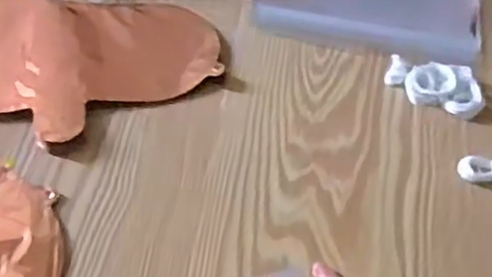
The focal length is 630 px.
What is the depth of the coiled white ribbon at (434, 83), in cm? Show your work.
Opposite edges: (384, 73), (485, 102)
Actual size ~ 8.7 cm
Apparent size = sqrt((485 - 384)**2 + (102 - 73)**2) = 105 px
Depth = focal length * actual size / apparent size = 630 * 8.7 / 105 = 52.2 cm
